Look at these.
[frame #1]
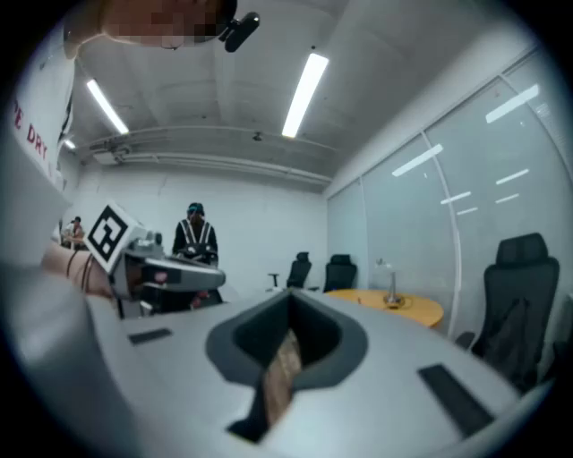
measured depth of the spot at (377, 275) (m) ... 1.5
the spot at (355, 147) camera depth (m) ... 2.1
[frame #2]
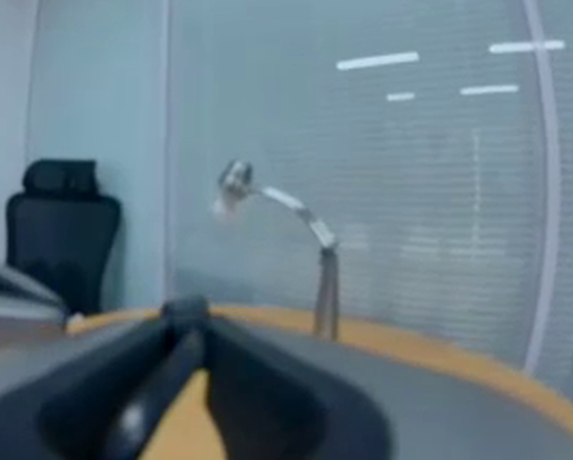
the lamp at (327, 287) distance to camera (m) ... 0.5
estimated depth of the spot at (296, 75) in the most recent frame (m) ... 0.8
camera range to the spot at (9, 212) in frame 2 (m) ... 1.0
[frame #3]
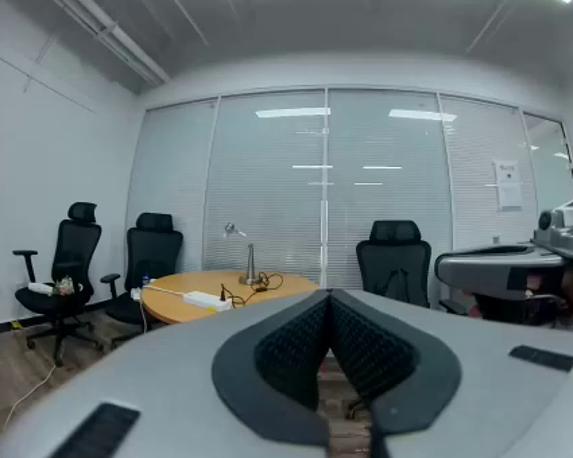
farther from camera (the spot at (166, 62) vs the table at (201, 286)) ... spot at (166, 62)
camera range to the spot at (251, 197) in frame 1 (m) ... 2.8
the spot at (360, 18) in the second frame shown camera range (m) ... 0.8
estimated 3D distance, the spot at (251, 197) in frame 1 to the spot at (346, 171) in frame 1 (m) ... 2.0
